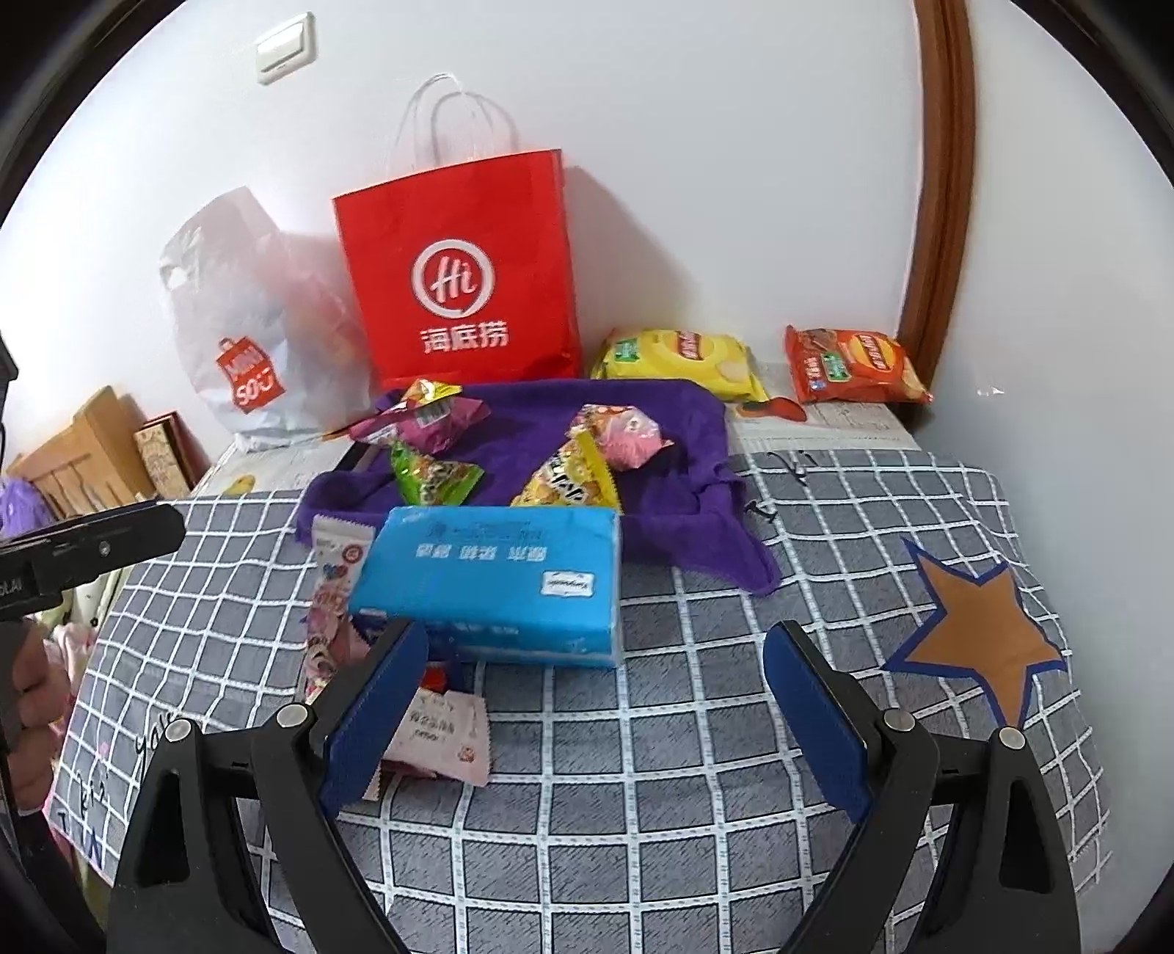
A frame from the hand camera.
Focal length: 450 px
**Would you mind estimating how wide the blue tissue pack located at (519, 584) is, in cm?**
I'd say 9 cm.

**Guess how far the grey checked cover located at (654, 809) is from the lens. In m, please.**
Maybe 0.18 m.

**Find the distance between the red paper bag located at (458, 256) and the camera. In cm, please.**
About 38 cm.

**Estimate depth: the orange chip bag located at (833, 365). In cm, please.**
Its depth is about 47 cm.

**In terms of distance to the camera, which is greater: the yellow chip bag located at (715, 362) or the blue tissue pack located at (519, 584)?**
It would be the yellow chip bag.

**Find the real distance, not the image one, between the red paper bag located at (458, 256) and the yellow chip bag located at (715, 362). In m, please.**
~0.29 m

